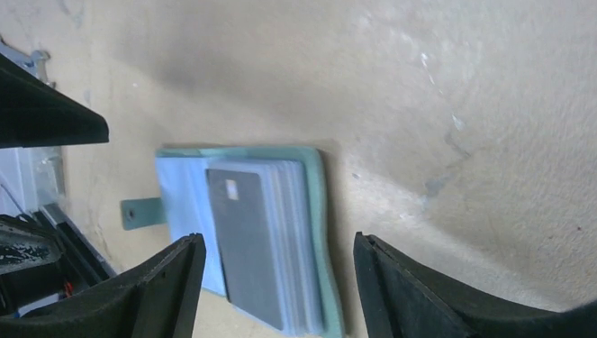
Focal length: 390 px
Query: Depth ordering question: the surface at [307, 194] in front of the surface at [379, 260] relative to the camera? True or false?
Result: False
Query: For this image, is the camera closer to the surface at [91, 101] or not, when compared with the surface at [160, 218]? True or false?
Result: False
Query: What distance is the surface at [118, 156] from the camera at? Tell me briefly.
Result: Roughly 0.347 metres.
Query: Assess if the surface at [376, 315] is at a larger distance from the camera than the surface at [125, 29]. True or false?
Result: False
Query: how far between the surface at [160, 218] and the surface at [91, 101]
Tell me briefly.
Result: Around 0.151 metres.
